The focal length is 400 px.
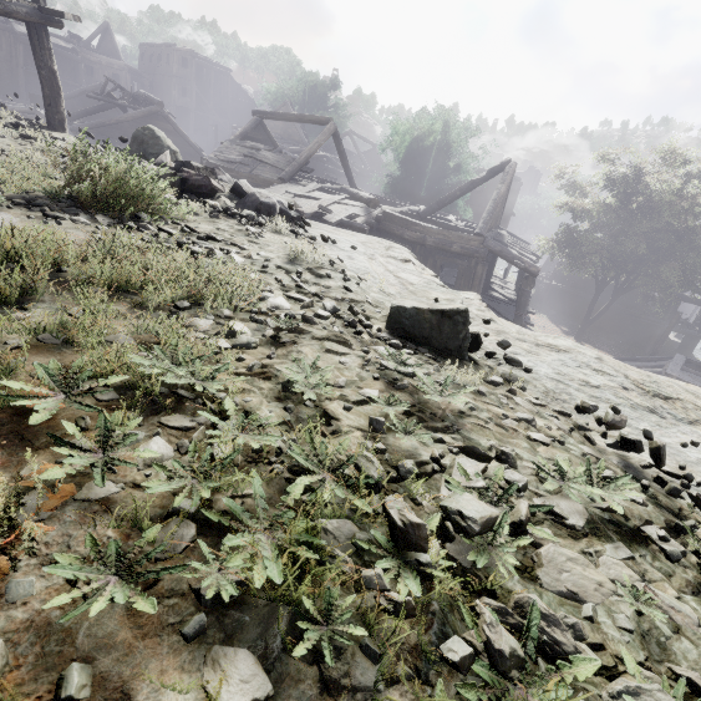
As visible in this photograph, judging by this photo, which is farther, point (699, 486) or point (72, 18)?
point (72, 18)

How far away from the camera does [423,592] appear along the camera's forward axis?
1131mm

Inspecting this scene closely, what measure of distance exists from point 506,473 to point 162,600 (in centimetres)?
136

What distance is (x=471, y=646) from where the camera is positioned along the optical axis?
100 centimetres

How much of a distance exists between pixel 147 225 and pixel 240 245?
0.88 metres

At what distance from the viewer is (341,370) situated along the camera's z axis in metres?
2.27

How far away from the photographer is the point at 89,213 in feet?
13.3

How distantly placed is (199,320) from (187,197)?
4.13 m

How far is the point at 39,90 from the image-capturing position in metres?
40.3

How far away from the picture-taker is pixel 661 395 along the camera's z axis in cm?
341

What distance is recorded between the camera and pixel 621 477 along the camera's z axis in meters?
1.81

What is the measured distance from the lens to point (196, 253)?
3407 mm

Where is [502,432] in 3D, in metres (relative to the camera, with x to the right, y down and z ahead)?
(0.84, 0.45, 2.15)

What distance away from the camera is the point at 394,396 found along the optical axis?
7.08ft

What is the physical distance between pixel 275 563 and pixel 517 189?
136ft

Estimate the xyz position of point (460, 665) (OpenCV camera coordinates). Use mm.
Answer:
(258, 741, 903)

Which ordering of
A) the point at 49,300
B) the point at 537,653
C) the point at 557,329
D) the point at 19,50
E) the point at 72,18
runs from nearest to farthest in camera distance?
the point at 537,653, the point at 49,300, the point at 72,18, the point at 557,329, the point at 19,50

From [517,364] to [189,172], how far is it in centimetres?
527

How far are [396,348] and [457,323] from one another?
2.10 ft

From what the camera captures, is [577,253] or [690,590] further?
[577,253]

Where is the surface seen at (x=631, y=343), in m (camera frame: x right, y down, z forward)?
(23.22, -0.58, 32.33)

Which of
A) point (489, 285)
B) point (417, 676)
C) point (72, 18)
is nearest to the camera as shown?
point (417, 676)

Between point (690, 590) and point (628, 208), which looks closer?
point (690, 590)
